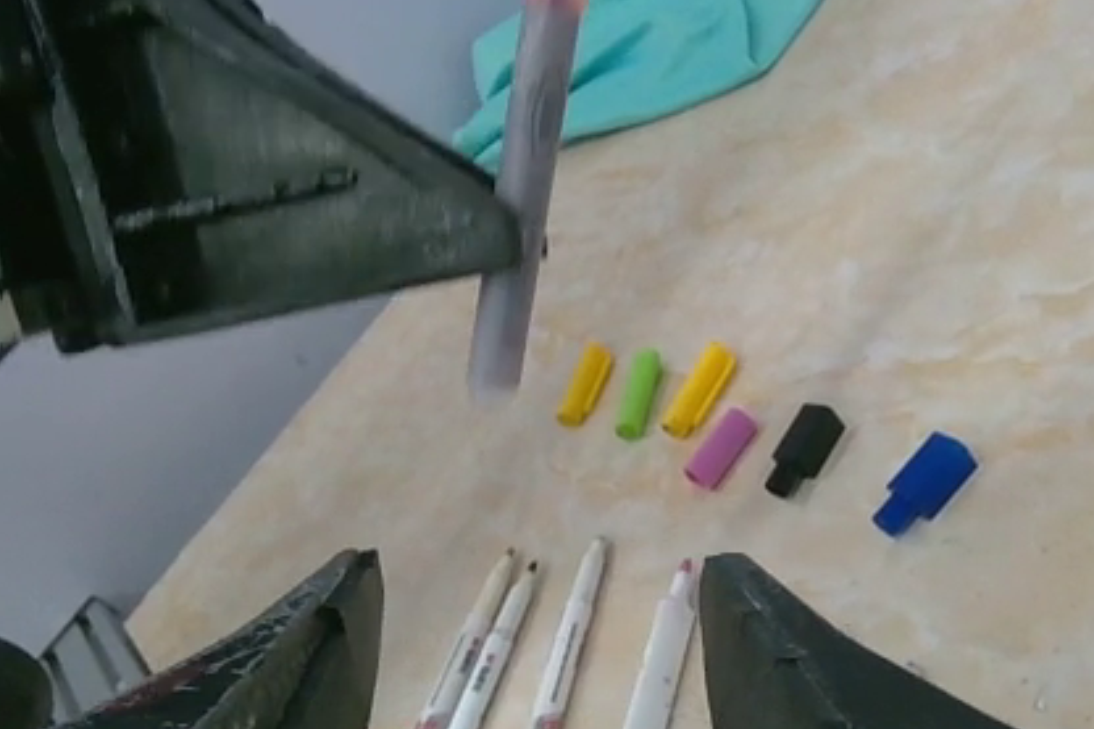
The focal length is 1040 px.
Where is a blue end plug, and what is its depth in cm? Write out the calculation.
Position in the image: (945, 461)
Endpoints: (883, 531), (962, 443)
Span in the image = sqrt((962 - 883)**2 + (531 - 443)**2) = 118 px
True span ~ 3.5 cm
Distance = focal length * true span / span in the image = 1040 * 3.5 / 118 = 30.8 cm
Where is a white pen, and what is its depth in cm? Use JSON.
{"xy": [553, 696], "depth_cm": 34.5}
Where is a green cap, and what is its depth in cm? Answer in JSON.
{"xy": [648, 367], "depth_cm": 43.3}
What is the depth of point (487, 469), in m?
0.477
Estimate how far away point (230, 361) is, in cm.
70.7
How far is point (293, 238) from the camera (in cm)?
20.6
